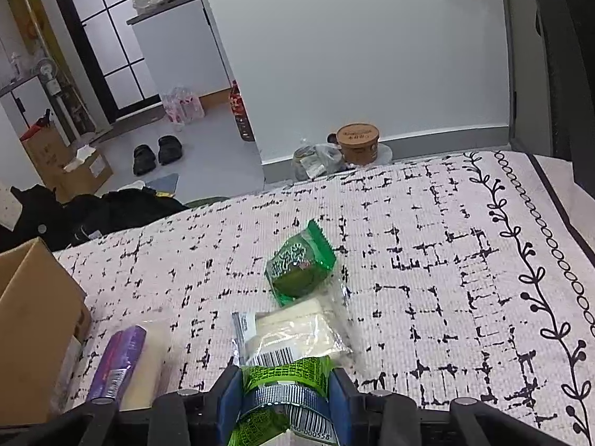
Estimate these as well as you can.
- the patterned cloth at (466, 274) depth: 10 inches
- measured depth of the green packet at (302, 263): 10 inches
- the green packet at (302, 263) grasp width: 2 inches
